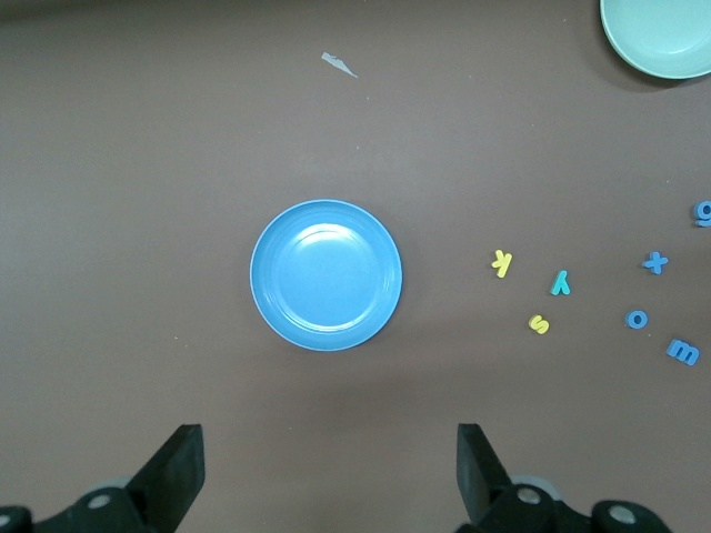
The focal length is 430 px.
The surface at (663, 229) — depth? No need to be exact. 566 mm
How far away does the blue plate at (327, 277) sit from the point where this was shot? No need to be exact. 574 mm
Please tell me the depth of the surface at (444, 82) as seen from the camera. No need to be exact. 559 mm
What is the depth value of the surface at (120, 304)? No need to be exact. 591 mm
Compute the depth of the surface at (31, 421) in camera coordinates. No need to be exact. 607 mm
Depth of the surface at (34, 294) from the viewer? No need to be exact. 593 mm
